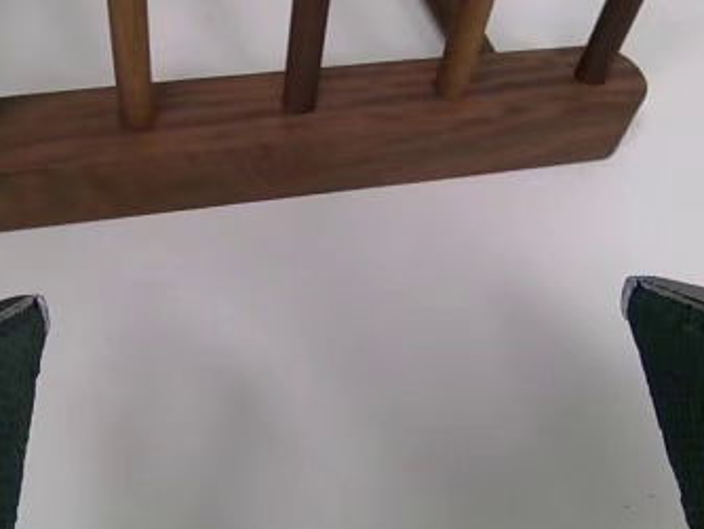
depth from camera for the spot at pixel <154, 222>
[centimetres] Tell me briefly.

About 18.7 centimetres from the camera.

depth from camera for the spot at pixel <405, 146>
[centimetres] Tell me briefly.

About 19.7 centimetres from the camera.

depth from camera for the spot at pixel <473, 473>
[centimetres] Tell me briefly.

About 15.6 centimetres from the camera.

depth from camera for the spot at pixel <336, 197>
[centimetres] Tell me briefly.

About 19.8 centimetres from the camera.

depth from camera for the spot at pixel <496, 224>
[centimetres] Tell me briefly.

About 19.9 centimetres from the camera.

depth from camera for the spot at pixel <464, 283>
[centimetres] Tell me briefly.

About 18.5 centimetres from the camera.

